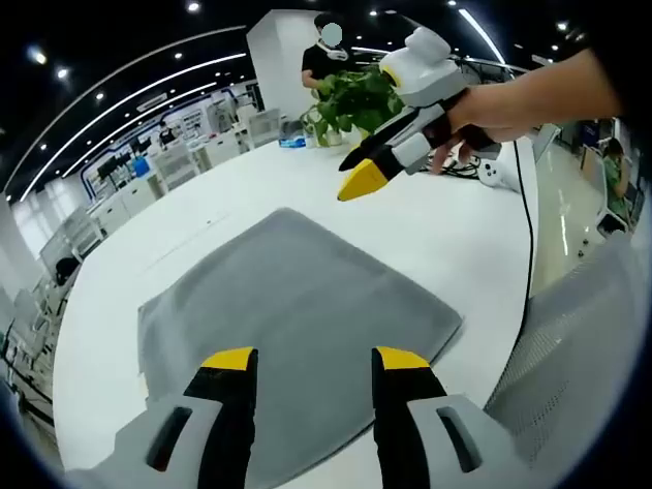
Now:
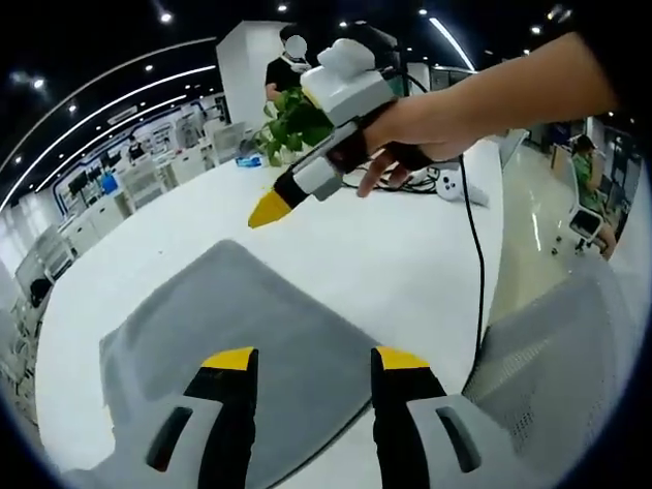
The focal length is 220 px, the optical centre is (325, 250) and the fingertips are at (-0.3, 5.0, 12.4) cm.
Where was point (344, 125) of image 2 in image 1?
[432, 106]
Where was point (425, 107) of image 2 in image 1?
[496, 94]
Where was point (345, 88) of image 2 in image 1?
[430, 73]
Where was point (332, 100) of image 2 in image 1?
[419, 83]
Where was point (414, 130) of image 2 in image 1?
[487, 115]
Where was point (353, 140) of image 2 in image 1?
[442, 120]
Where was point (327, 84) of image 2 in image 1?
[415, 68]
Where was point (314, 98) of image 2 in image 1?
[401, 80]
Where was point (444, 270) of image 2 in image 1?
[493, 246]
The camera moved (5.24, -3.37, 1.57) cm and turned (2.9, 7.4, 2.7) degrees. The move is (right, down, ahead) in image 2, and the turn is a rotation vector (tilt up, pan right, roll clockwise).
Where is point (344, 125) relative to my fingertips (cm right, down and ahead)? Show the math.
In image 1: (432, 106)
Lens distortion: too large to triangulate
Depth ≈ 16.9 cm
Right of the camera ≈ 1.7 cm
Down from the camera ≈ -10.9 cm
Offset = (right, down, depth) − fingertips = (1.7, -10.9, 16.9) − (-0.3, 5.0, 12.4) = (2.0, -15.9, 4.5) cm
Between the fingers? no
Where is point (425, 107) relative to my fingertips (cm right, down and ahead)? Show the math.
In image 1: (496, 94)
Lens distortion: too large to triangulate
Depth ≈ 13.8 cm
Right of the camera ≈ 8.2 cm
Down from the camera ≈ -11.8 cm
Offset = (right, down, depth) − fingertips = (8.2, -11.8, 13.8) − (-0.3, 5.0, 12.4) = (8.5, -16.8, 1.4) cm
Between the fingers? no
